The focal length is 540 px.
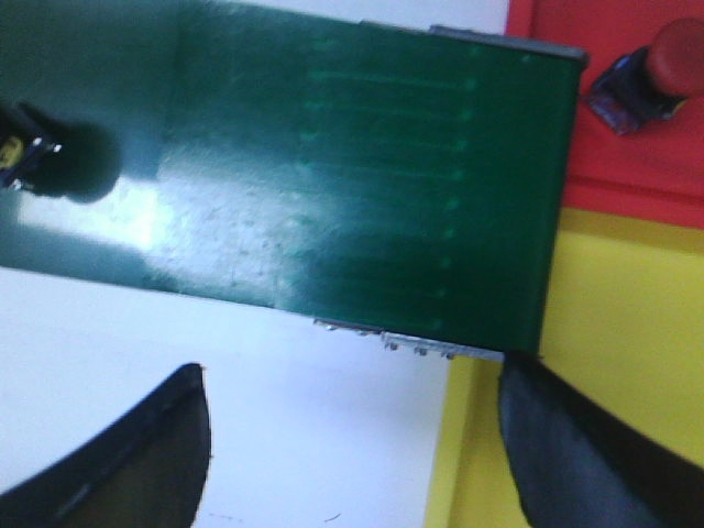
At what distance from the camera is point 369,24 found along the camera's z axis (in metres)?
0.261

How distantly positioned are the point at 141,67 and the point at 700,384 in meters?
0.361

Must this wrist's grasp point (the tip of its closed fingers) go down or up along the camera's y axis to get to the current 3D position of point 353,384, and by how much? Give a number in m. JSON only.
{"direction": "down", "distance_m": 0.049}

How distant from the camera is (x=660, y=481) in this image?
0.068 metres

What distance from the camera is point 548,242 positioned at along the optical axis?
0.861 feet

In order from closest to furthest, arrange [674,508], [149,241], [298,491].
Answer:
[674,508], [149,241], [298,491]

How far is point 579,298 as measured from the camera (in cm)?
33.0

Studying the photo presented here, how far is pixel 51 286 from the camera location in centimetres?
32.6

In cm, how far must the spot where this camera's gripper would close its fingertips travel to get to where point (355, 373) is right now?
21.8

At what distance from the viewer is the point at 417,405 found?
33.1 cm

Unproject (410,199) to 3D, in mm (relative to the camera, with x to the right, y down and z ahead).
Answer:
(30, -25, 261)

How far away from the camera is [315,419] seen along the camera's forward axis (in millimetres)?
330

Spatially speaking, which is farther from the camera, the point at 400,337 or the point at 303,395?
the point at 303,395

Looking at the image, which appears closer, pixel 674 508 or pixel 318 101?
pixel 674 508

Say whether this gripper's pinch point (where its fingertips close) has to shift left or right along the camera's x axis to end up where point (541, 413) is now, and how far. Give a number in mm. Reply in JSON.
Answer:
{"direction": "right", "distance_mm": 30}

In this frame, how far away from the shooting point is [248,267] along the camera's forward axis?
0.259 m

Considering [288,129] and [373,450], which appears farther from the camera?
[373,450]

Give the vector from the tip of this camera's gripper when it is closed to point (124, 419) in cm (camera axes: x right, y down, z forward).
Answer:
(-3.9, -0.5, -2.9)

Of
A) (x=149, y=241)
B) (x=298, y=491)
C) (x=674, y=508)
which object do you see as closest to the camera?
(x=674, y=508)

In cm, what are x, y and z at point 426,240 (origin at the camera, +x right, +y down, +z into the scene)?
(3.8, -0.5, 26.1)

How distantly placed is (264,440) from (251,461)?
0.015 metres

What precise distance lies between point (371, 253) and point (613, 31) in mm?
214

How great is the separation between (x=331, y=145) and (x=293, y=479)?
0.664ft

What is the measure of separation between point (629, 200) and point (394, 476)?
0.210 m

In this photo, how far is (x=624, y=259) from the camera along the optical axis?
1.082 feet

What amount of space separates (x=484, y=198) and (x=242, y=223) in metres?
0.117

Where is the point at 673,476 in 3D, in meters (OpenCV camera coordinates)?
(0.041, 0.028, 0.069)
